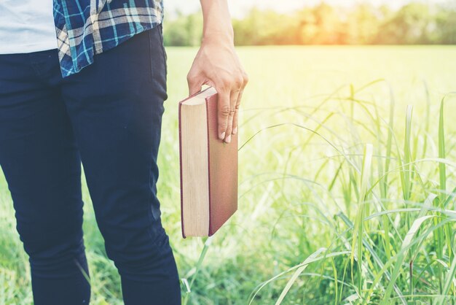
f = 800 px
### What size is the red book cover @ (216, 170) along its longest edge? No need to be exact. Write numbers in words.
Twenty-three centimetres

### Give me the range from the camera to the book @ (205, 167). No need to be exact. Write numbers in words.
One hundred twenty-six centimetres

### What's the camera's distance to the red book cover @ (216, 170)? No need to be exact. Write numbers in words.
One hundred thirty-one centimetres

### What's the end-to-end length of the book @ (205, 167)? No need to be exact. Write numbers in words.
Twenty-three centimetres

